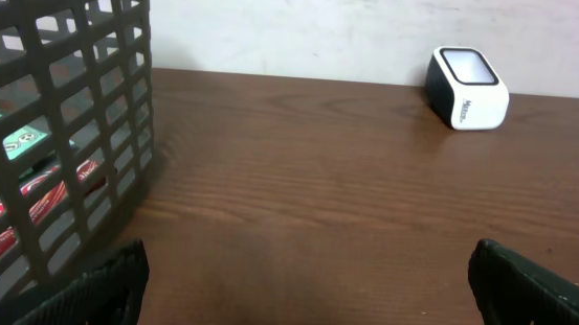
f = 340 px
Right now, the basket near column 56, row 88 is 16.6 centimetres from the gripper tips.
